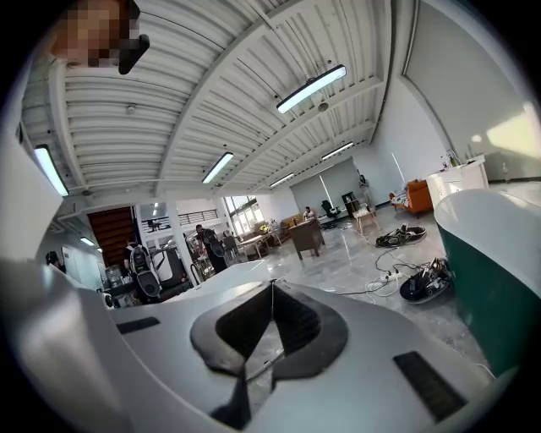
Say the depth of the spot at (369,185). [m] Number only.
3.88

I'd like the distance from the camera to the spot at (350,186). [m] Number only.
4.12

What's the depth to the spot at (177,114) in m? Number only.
1.30

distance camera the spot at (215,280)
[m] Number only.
1.49

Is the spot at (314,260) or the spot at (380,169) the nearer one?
spot at (314,260)

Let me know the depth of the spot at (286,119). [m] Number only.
2.30

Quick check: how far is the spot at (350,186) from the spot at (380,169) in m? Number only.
1.31

